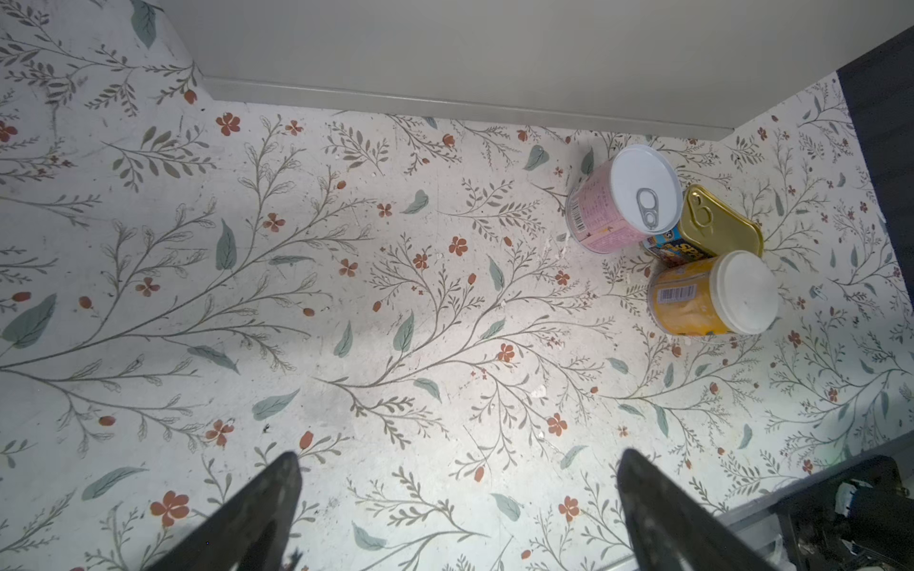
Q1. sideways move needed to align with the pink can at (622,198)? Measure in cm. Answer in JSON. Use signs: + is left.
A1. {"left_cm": -13.8}

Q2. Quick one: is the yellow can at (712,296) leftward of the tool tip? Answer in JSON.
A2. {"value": false}

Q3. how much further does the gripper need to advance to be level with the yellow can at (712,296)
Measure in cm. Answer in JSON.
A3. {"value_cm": 16.8}

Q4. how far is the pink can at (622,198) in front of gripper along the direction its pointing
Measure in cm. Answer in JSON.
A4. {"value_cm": 20.0}

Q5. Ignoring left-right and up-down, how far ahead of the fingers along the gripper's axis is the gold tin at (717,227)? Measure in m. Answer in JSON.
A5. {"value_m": 0.231}

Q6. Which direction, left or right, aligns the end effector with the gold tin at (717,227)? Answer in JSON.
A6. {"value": "right"}

